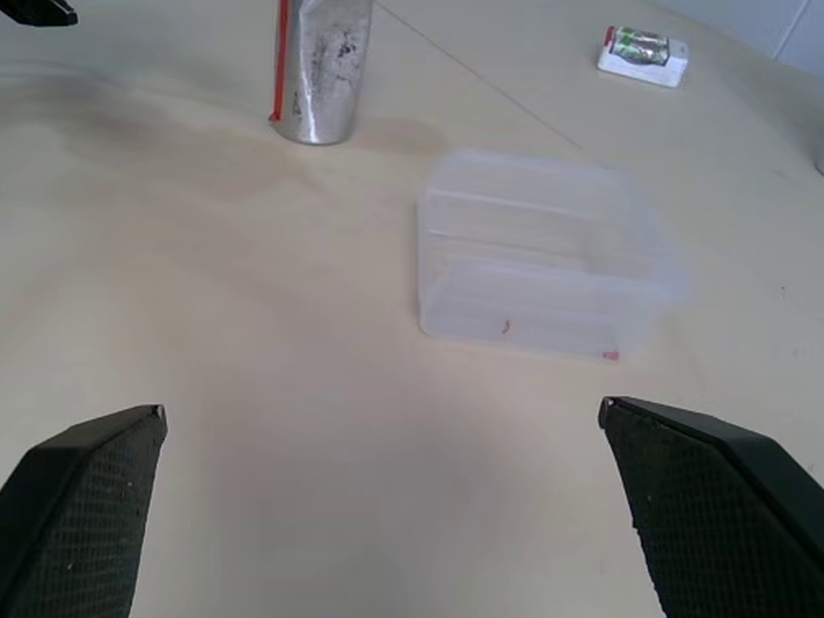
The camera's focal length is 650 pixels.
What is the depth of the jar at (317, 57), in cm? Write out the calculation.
True size ≈ 5.1 cm
Endpoints: (275, 55), (365, 61)
Apparent size = √((365 − 275)² + (61 − 55)²) = 90 px
Distance = focal length × true size ÷ apparent size = 650 × 5.1 ÷ 90 = 36.8 cm
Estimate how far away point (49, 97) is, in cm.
40.6
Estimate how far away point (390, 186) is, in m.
0.375
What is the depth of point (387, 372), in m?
0.266
